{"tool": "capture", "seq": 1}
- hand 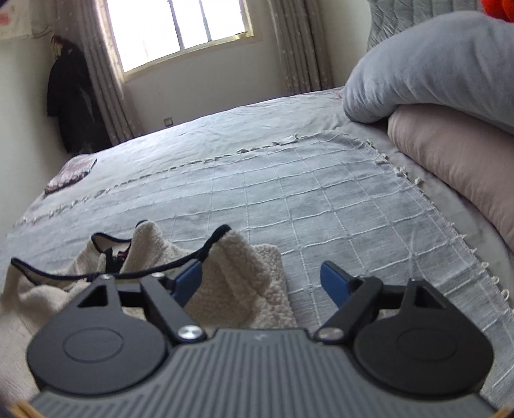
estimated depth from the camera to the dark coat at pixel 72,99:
147.5 cm
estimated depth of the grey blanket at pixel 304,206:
39.8 cm
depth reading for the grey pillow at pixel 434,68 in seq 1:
25.0 cm
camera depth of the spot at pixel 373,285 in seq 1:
8.4 cm
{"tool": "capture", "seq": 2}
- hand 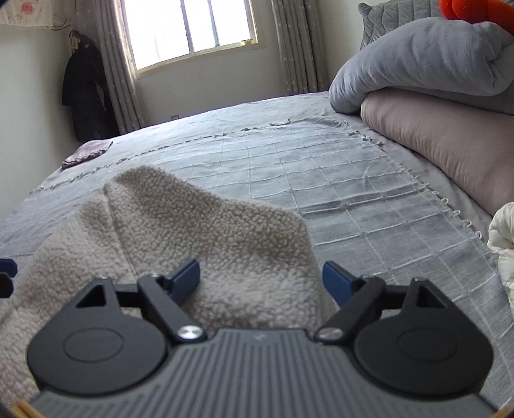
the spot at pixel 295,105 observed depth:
108.2 cm
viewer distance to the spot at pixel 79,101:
163.7 cm
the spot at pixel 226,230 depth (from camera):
16.7 cm
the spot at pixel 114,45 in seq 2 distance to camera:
160.3 cm
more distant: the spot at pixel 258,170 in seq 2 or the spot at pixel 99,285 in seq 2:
the spot at pixel 258,170 in seq 2
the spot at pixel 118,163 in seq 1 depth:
88.8 cm
